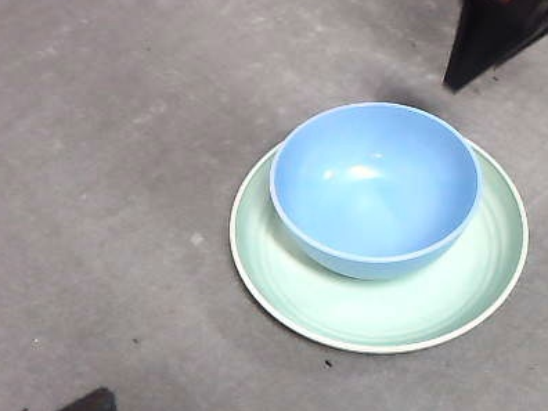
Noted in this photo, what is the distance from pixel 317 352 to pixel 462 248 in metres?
0.123

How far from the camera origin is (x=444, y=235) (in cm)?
40.8

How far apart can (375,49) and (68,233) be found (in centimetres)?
30.4

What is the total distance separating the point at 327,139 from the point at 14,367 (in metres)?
0.255

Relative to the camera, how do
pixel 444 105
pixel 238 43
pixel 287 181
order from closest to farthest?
pixel 287 181 → pixel 444 105 → pixel 238 43

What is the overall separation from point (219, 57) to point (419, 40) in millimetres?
181

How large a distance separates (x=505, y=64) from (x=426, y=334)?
279mm

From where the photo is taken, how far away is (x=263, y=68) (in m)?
0.568

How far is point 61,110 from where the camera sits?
556mm

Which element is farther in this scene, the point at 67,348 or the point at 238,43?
the point at 238,43

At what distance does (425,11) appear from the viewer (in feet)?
1.966

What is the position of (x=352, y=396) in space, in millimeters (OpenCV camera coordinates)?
(46, 115, 368)

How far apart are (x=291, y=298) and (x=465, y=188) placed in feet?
0.455

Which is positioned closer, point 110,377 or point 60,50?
point 110,377

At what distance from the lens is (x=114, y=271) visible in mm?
445

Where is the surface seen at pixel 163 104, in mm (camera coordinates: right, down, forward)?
(-91, -84, 550)

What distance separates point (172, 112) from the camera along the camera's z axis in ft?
1.777

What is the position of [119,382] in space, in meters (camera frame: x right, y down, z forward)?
(-0.093, 0.108, 0.392)

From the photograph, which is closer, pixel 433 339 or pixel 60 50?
pixel 433 339

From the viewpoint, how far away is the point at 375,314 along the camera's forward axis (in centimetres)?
39.8

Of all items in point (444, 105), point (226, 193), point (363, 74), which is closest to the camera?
point (226, 193)

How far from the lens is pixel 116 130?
534 mm

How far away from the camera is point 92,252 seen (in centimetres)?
45.8
